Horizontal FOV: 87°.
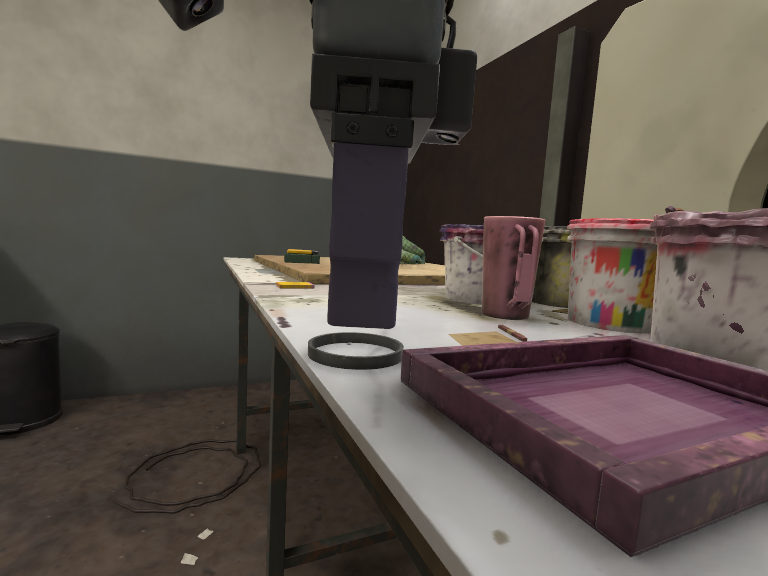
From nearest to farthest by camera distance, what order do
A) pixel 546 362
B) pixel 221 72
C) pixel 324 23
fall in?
pixel 324 23 → pixel 546 362 → pixel 221 72

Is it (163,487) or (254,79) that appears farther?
(254,79)

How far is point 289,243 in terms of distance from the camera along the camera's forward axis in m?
2.109

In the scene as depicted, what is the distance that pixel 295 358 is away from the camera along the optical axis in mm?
328

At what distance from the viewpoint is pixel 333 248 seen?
0.160 metres

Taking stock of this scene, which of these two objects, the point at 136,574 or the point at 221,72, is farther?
the point at 221,72

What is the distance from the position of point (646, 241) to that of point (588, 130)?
0.715 metres

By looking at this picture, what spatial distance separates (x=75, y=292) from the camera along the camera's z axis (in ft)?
5.771

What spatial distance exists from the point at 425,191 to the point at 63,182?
5.022 feet

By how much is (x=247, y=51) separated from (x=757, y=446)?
225.7 cm

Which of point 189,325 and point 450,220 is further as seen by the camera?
point 189,325

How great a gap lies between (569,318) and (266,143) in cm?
184.3

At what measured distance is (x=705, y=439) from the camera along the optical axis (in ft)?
0.676

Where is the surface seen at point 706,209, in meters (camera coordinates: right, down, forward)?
(0.562, -0.137, 0.702)

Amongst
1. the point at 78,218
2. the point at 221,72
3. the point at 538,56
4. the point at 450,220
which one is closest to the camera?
the point at 538,56

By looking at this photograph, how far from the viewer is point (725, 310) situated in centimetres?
31.6

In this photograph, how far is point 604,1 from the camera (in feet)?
3.256

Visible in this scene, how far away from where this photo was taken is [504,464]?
0.568ft

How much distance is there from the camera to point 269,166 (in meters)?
2.018

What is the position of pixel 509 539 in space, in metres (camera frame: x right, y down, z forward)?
(0.040, 0.080, 0.129)

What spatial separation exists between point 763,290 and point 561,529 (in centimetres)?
29.2

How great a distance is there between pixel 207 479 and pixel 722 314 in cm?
140.7

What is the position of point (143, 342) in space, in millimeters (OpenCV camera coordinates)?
(-1129, 256, 1892)
